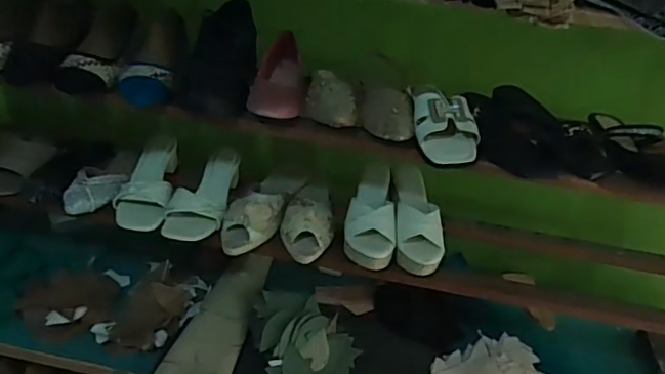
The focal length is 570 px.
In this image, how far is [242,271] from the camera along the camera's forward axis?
3.731ft

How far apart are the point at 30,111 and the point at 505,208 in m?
1.029

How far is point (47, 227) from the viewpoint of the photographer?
119.7 cm

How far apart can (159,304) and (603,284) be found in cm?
88.7

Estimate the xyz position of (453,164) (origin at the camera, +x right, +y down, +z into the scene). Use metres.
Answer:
(0.163, -0.030, 0.783)

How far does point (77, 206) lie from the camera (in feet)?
3.084

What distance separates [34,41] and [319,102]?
1.410 feet

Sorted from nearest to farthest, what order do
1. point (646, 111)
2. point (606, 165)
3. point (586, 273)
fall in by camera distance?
point (606, 165) < point (646, 111) < point (586, 273)

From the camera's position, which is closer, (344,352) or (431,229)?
(431,229)

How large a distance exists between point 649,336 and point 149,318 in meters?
0.988

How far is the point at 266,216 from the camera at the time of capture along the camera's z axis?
3.088ft

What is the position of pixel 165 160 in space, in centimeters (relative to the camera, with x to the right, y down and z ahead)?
(-30.9, -4.9, 105.2)

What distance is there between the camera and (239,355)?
3.299 ft

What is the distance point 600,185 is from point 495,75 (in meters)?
0.353

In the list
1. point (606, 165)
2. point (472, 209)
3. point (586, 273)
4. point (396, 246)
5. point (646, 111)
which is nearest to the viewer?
point (606, 165)

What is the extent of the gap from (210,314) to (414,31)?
65.6 centimetres

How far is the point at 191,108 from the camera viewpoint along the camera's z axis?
2.543ft

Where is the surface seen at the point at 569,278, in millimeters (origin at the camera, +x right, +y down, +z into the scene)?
(496, 192, 1223)

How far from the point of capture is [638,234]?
1.195 meters

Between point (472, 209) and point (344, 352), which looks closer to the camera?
point (344, 352)

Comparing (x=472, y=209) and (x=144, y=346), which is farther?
(x=472, y=209)

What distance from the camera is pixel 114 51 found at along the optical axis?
85.1 cm

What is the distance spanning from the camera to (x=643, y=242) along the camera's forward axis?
1.190 m
